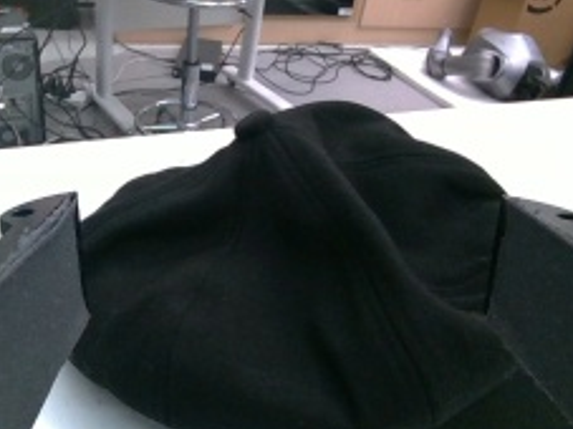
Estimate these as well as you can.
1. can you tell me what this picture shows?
a black cap sits on a white table between two dark gripper jaws, with cables, a stool base and some equipment on the floor behind.
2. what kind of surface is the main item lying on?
a white tabletop
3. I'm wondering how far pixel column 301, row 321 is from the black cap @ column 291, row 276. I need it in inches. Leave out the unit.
0.8
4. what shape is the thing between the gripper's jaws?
it's a soft, rounded dome that's a bit crumpled, with a small button on top.
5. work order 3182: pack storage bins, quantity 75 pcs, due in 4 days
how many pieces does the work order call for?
75 pcs
